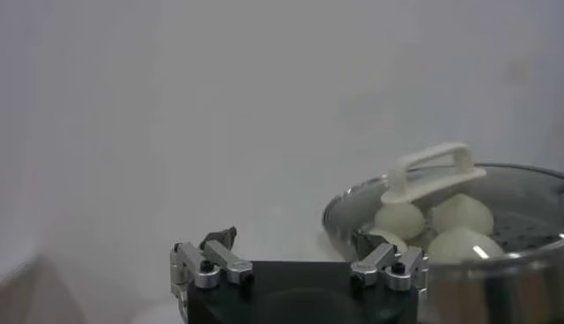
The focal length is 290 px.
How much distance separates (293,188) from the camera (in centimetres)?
68.8

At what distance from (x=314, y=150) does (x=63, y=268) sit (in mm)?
658

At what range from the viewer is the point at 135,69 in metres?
0.609

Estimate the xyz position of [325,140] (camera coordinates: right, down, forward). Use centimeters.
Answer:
(9.7, -5.2, 67.0)

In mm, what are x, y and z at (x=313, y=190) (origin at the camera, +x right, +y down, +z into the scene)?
(71, 65, 692)

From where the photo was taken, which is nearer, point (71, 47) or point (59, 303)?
point (71, 47)

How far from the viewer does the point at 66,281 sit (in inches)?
27.07

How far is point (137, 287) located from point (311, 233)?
445 mm

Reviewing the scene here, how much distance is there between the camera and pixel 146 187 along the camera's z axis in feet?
2.163

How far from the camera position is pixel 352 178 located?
0.694 m

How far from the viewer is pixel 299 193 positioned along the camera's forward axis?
69.1 cm

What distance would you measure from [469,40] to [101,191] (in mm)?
899

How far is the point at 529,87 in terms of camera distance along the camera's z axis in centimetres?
68.1

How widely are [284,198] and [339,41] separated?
37.3 cm

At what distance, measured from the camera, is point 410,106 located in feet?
2.190

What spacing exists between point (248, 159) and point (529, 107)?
2.242ft

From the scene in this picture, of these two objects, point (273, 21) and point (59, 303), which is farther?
point (59, 303)

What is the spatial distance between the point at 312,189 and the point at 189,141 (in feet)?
0.999

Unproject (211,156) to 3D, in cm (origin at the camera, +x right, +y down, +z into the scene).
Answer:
(-16.4, -1.6, 65.7)

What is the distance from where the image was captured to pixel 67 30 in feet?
1.917
